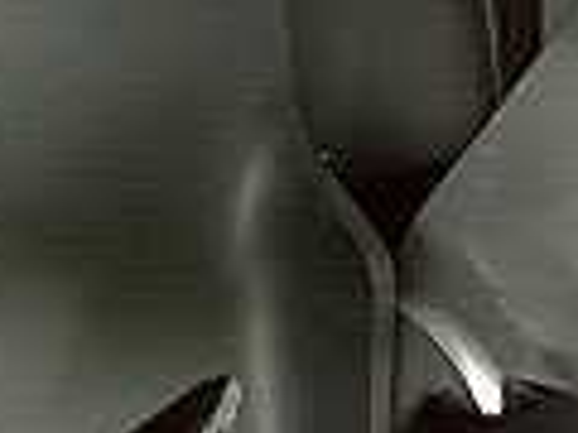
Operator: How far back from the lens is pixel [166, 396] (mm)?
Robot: 157
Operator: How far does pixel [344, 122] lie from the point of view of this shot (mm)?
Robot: 226
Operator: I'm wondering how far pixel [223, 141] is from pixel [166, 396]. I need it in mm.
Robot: 96
